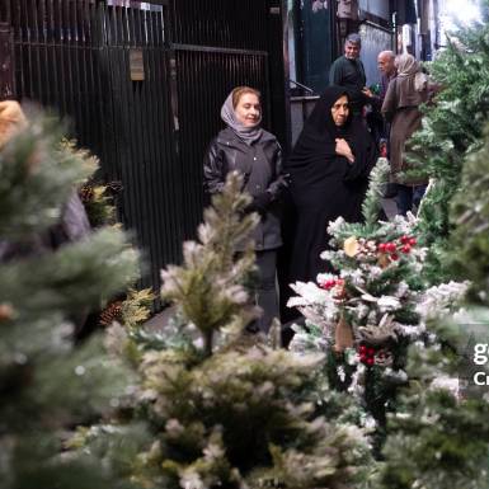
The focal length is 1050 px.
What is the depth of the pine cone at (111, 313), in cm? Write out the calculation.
Opposite edges: (121, 301), (100, 325)
Physical size ≈ 16.7 cm
Size in pixels = sqrt((121 - 100)^2 + (325 - 301)^2) = 32 px
Distance from the camera = focal length * physical size / size in pixels = 1050 * 16.7 / 32 = 548.0 cm
